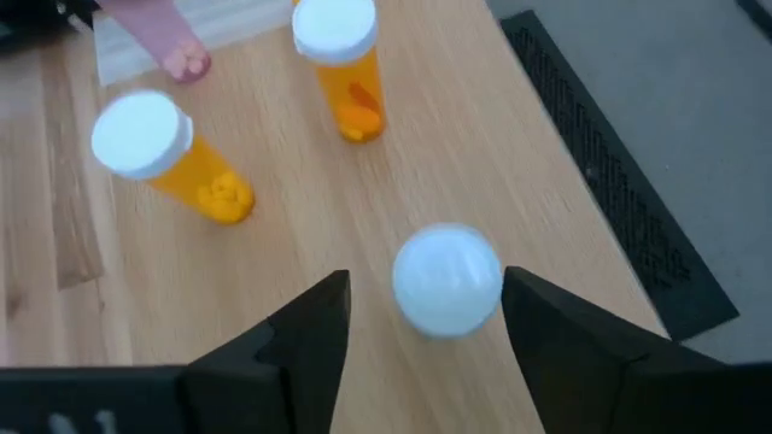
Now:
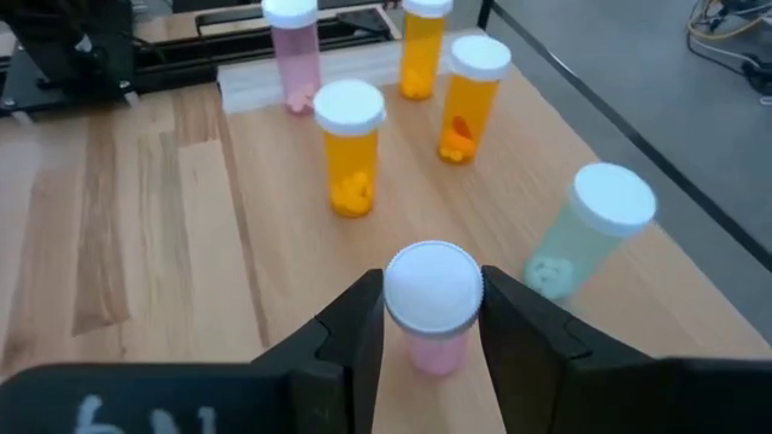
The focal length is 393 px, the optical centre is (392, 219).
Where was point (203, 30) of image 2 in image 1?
out of view
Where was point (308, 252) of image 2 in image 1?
[177, 271]
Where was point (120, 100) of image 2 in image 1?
[66, 26]
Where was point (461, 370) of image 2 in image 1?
hidden
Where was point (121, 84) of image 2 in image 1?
[59, 9]
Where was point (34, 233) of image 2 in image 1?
[9, 189]
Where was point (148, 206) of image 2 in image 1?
hidden
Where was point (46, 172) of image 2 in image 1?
[9, 121]
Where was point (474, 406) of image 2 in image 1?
out of view
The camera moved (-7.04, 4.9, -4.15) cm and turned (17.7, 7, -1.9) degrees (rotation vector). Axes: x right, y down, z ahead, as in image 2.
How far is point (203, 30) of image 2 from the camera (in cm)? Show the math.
Match in image 1: out of view, so can't triangulate
Depth by eye ≈ 52.7 cm
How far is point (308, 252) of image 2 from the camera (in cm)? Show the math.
Match in image 1: (177, 271)
Lens distortion: small
Without the rotation = (177, 271) rotated by (-17.7, -7, 1.9) degrees = (80, 405)
Disparity in x = 80 − 308 = -228 px
Pixels from centre = 80 − 392 = -312 px
Depth = (focal length × move right − pixels from centre × move ahead) / disparity = (393 × (-7.04) − (-312) × (-4.15)) / (-228) = (-2766.72 − 1294.8) / (-228) = -4061.52 / (-228) = 17.8 cm
